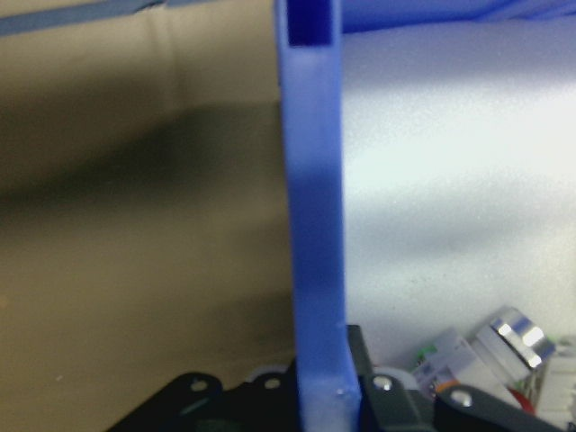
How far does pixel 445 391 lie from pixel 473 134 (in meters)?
0.141

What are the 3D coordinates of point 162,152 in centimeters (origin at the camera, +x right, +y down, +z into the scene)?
(-6.6, -3.2, 21.1)

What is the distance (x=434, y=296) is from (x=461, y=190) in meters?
0.056

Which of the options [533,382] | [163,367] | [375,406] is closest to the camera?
[375,406]

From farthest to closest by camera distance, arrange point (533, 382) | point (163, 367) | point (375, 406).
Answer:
point (163, 367)
point (533, 382)
point (375, 406)

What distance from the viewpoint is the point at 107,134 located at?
207 mm

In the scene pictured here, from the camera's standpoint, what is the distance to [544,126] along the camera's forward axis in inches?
8.20

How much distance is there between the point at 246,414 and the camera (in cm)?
10.1

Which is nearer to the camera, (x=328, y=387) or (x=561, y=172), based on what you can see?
(x=328, y=387)

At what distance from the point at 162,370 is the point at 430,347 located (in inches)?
5.82

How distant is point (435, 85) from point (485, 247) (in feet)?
0.274

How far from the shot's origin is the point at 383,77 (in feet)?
0.647

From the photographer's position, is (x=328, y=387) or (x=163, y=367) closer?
(x=328, y=387)

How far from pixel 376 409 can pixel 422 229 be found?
124 mm

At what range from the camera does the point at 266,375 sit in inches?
4.68

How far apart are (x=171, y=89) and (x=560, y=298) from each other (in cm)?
22.7

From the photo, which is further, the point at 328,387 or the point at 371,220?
the point at 371,220

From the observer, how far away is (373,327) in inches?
8.54

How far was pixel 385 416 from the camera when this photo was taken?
9.7cm

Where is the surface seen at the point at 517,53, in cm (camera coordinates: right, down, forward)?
(10.8, -7.8, 19.9)

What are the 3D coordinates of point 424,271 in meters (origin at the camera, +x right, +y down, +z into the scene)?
(0.067, 0.028, 0.210)

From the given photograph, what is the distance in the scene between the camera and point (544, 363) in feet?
0.652

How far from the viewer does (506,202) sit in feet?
0.698
